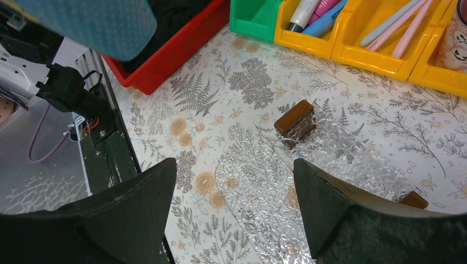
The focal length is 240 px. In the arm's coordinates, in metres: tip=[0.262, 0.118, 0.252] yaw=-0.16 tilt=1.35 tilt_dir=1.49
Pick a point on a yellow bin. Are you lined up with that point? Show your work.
Yellow bin: pixel (441, 79)
Going straight down, the gripper lands at: (294, 216)
Offset right in the image ~ 0.228 m
Offset up in the image ~ 0.165 m
Image right, in the arm's axes = (cos(yaw), sin(yaw)) = (cos(-0.16), sin(-0.16)) = (0.987, -0.159)
Image up, in the arm's axes = (-sin(yaw), cos(yaw)) = (0.159, 0.987)
Move = offset right * image right + offset up * image up = 0.228 * (0.987, -0.159) + 0.165 * (0.159, 0.987) = (0.251, 0.127) m
Target = tip + move = (0.262, 0.118) + (0.251, 0.127) = (0.513, 0.245) m
Distance to move = sqrt(0.251**2 + 0.127**2) = 0.281 m
Lined up (within 0.02 m)? 0.281 >= 0.02, so no
